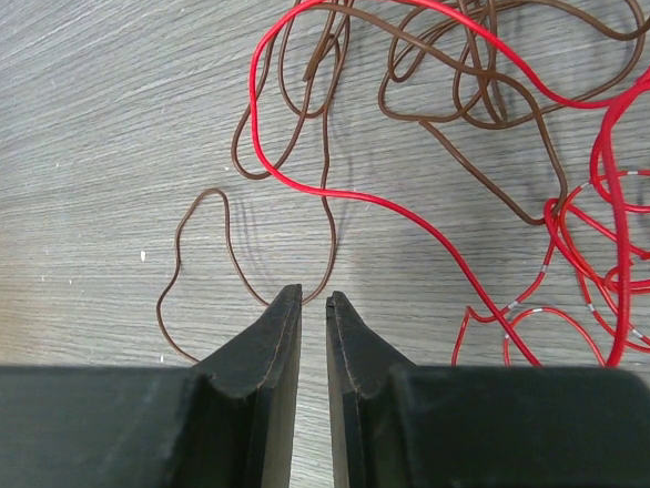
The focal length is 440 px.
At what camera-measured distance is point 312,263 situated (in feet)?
0.637

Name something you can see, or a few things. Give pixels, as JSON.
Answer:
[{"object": "brown cable", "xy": [178, 253]}]

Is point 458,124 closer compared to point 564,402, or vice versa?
point 564,402

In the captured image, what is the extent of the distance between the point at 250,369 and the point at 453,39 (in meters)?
0.135

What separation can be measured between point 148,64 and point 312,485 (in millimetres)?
231

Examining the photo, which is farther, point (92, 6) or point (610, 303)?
point (92, 6)

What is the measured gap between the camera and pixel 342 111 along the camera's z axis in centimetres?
17.8

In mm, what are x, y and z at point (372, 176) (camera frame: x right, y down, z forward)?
(19, -27, 175)

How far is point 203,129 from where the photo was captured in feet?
0.706

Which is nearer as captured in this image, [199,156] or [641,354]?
[641,354]

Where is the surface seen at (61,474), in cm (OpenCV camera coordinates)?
(-1.8, 1.6, 3.0)

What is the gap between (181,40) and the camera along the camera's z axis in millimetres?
215

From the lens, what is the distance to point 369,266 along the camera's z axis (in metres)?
0.181

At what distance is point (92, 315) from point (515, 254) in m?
0.259

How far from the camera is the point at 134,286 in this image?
25.7 centimetres

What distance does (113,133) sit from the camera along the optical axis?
0.816 ft

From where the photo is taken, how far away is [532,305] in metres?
0.152

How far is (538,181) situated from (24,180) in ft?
1.063
